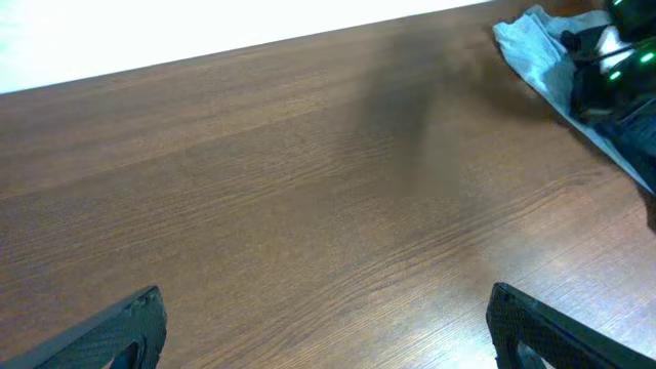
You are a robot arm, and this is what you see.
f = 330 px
What's the distance to the spot at pixel x=498, y=232 from the camera position? A rough figure will do. -> 48 cm
Which is nearest the camera out of the spot at pixel x=407, y=341 and the spot at pixel x=422, y=112? -> the spot at pixel x=407, y=341
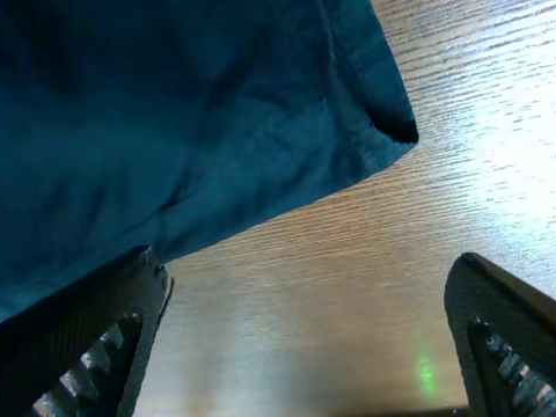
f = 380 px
What's the distance to the spot at pixel x=363, y=253 from the camera position? A rough figure will do. -> 18 cm
Which is nearest the camera out of the spot at pixel x=399, y=218 and the spot at pixel x=327, y=118? -> the spot at pixel x=327, y=118
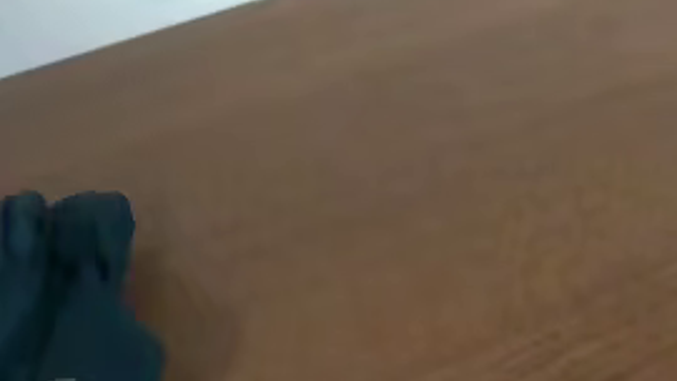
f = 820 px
What's the distance to the spot at pixel x=608, y=349 from the camera position? A rough figure will do. -> 30 cm
Which is nearest the camera out of the spot at pixel x=224, y=191 and the spot at pixel x=119, y=362? -> the spot at pixel x=119, y=362
